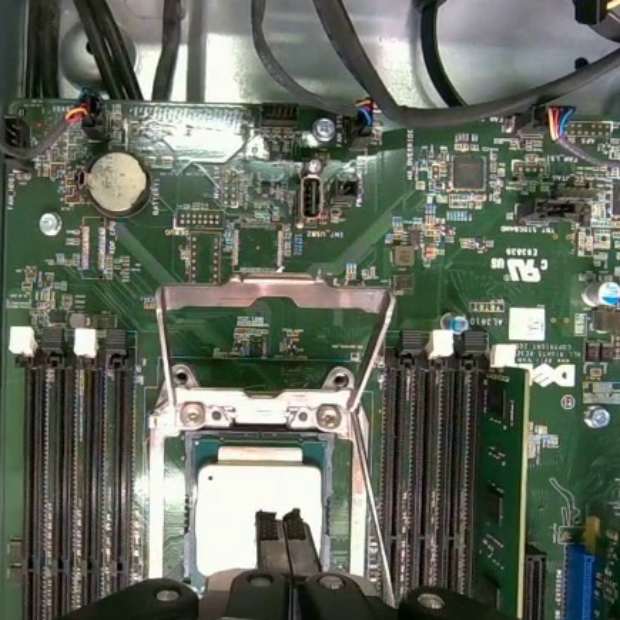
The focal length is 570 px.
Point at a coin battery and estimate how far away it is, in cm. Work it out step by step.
Position in the image: (117, 183)
Edge pixels: (94, 159), (142, 208)
Size in the image = sqrt((142 - 94)^2 + (208 - 159)^2) = 69 px
True size ≈ 2.4 cm
Depth = focal length * true size / size in the image = 570 * 2.4 / 69 = 19.8 cm
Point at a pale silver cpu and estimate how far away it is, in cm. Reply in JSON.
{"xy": [244, 492], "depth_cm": 19.3}
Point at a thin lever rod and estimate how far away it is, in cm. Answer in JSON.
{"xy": [381, 549], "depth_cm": 20.1}
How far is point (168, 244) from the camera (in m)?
0.200
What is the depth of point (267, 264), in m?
0.201
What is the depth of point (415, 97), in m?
0.215
